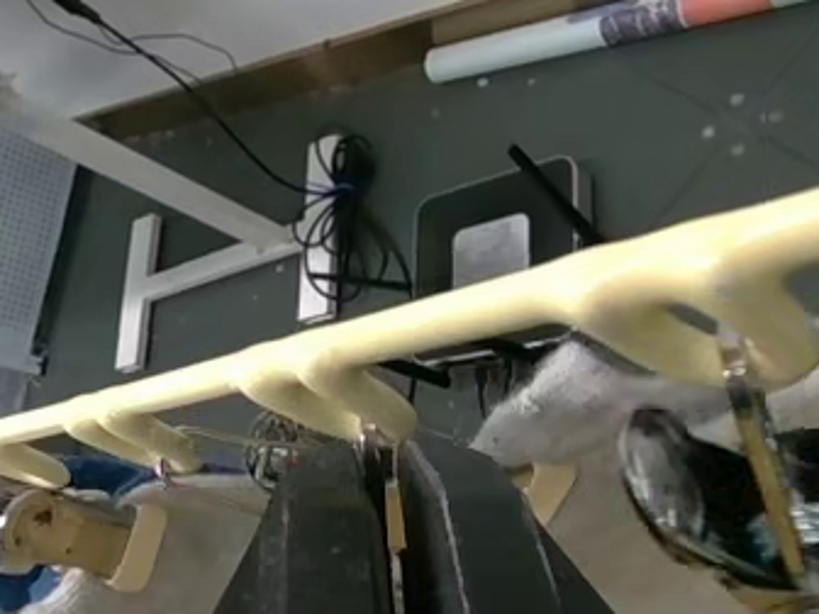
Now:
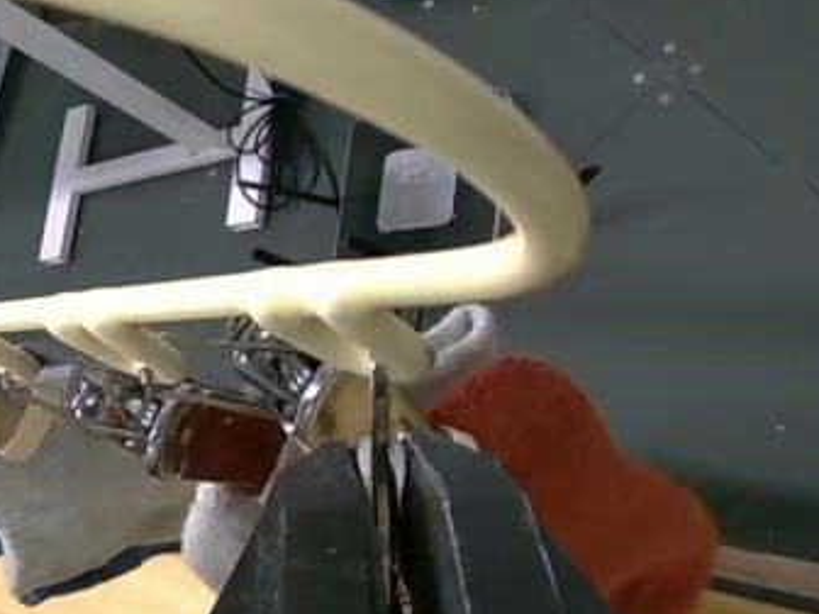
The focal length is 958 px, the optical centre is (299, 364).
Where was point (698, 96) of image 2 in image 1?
[772, 144]
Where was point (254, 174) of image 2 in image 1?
[322, 265]
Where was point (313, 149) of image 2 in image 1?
[379, 237]
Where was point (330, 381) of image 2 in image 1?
moved
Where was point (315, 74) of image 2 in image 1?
moved
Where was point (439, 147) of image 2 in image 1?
moved
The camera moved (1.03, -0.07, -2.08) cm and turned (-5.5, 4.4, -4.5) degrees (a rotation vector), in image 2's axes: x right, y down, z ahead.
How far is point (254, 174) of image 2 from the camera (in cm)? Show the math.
Match in image 1: (322, 265)
Lens distortion: small
Without the rotation = (322, 265) rotated by (5.5, -4.4, 4.5) degrees = (260, 170)
Parallax in x = 260 - 254 = 6 px, too small to triangulate
Depth ~ 138.9 cm
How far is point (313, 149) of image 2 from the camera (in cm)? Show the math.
Match in image 1: (379, 237)
Lens distortion: small
Without the rotation = (379, 237) rotated by (5.5, -4.4, 4.5) degrees = (319, 147)
Parallax in x = 319 - 313 = 6 px, too small to triangulate
Depth ~ 137.5 cm
